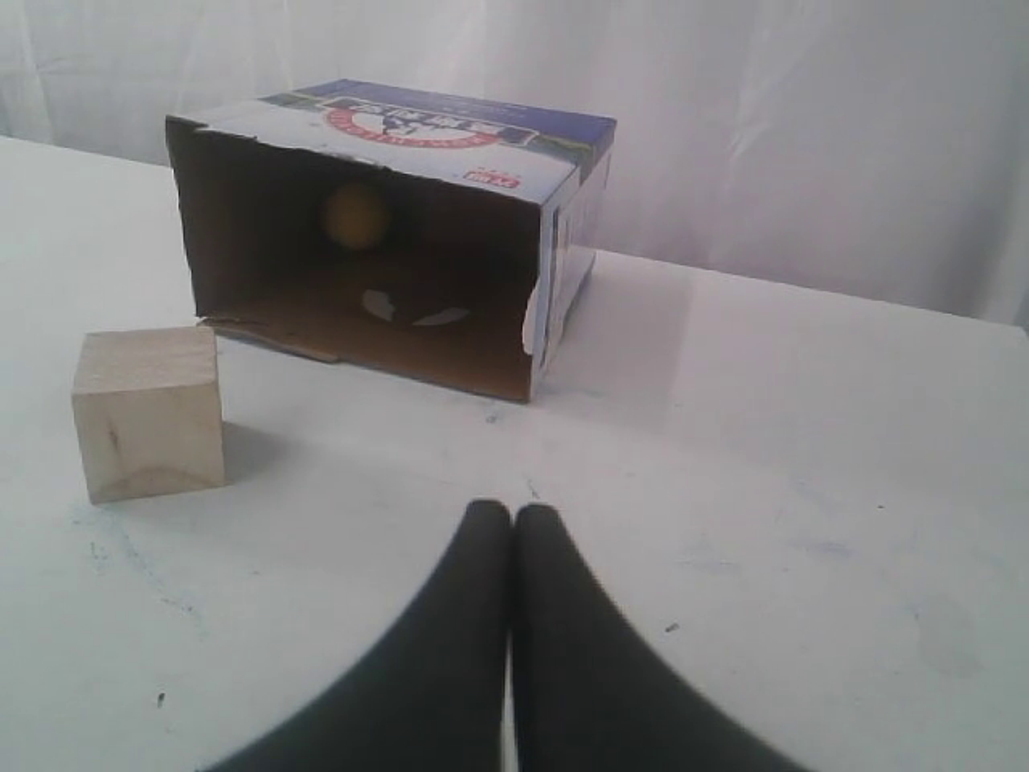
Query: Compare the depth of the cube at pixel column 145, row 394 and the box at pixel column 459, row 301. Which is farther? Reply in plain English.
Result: The box is more distant.
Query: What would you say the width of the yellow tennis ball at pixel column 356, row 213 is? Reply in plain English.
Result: 53 mm wide.
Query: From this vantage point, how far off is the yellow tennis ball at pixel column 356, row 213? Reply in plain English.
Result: Around 644 mm.
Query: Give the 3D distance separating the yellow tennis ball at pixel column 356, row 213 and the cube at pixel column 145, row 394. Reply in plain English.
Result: Approximately 312 mm.
